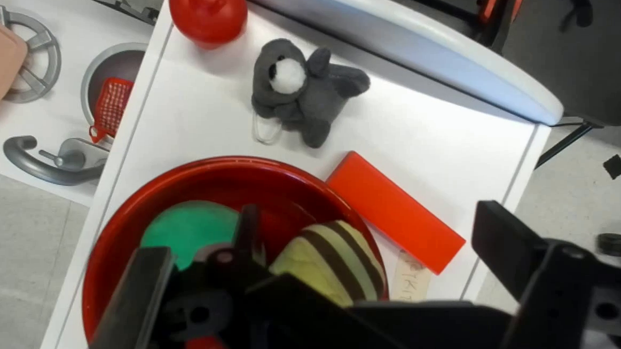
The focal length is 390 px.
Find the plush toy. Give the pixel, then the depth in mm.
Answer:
(325, 97), 222 mm

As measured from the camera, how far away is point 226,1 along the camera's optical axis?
0.639 feet

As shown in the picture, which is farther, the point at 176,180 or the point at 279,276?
the point at 176,180

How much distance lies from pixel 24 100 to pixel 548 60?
2.270 feet

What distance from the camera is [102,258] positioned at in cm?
19.3

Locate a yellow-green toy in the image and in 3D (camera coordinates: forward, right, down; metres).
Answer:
(331,261), at (0.178, 0.009, 0.040)

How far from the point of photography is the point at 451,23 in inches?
14.92

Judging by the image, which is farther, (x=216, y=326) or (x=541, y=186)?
(x=541, y=186)

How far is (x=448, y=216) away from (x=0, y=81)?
637 mm

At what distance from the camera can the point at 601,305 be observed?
11.4 centimetres

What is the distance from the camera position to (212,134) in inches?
9.64

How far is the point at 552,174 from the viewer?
1.160 m

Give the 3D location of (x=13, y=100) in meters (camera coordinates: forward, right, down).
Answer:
(0.579, -0.450, -0.113)

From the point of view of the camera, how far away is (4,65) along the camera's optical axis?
55.4 cm

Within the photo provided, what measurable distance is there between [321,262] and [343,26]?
135 mm

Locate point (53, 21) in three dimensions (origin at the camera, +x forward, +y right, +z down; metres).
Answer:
(0.578, -0.387, -0.230)

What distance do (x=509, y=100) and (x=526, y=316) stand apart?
190 millimetres

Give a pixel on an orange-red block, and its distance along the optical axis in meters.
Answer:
(398, 213), 0.246 meters

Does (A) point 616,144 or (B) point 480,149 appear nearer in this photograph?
(B) point 480,149

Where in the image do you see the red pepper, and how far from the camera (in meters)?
(208, 12), 0.195 meters

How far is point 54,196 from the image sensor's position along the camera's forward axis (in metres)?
1.037
